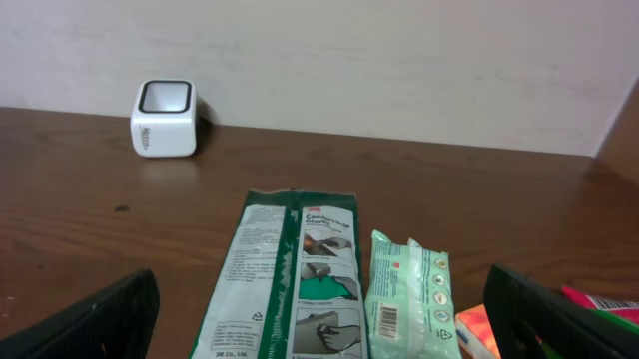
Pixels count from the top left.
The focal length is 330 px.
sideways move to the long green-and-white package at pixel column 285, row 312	26 millimetres left.
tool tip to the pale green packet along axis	140 millimetres.
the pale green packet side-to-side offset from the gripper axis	80 millimetres right.
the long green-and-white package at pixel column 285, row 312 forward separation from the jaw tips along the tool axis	120 millimetres.
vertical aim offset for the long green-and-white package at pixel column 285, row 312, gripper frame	136 millimetres down.
